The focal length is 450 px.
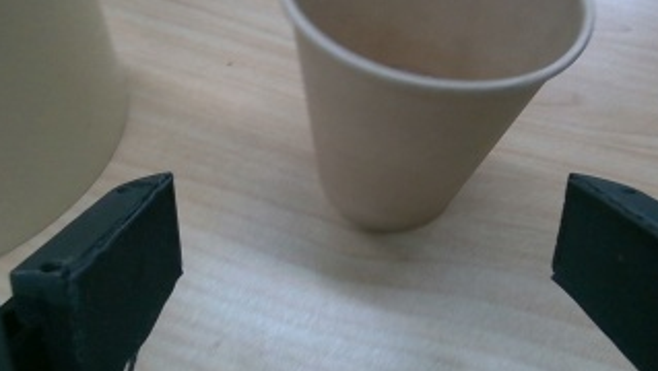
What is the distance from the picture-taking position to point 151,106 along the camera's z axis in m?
0.19

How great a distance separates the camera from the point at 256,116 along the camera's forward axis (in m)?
0.19

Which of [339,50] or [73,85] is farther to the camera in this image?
[73,85]

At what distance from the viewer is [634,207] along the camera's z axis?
0.07 meters

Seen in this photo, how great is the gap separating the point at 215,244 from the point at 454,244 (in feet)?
0.27

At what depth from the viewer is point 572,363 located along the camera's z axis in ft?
0.46

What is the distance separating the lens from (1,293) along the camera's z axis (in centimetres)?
14.4

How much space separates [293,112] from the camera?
0.620ft

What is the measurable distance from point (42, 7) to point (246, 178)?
8.3 centimetres

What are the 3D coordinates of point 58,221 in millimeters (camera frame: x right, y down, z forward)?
(-95, 13, 157)

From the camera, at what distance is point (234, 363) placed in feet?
0.45

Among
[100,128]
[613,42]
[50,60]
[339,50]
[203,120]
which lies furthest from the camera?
[613,42]

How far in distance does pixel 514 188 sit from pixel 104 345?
151 mm

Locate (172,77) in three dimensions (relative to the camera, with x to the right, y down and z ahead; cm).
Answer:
(-7.0, -4.9, 19.8)

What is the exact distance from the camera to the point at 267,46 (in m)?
0.21

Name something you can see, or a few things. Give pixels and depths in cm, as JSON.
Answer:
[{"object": "tan paper cup", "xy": [428, 62], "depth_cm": 16.2}]

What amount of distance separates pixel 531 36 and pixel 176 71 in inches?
5.79

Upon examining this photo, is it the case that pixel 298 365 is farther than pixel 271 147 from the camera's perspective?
No
